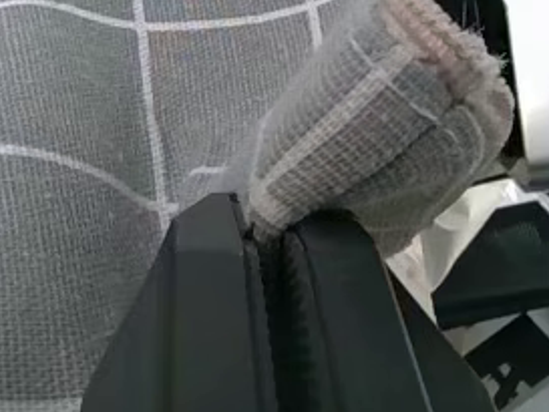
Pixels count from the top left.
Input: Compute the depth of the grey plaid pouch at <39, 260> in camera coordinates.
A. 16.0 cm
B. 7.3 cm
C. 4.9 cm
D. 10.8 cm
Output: D.
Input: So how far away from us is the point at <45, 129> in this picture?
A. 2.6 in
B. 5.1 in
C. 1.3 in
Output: B.
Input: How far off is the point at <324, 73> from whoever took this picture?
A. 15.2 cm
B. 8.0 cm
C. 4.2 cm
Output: B.
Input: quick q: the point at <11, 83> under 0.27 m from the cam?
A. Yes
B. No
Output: A.
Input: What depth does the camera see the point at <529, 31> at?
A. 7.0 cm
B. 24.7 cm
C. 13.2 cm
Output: C.
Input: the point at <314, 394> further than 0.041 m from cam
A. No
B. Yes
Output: B.
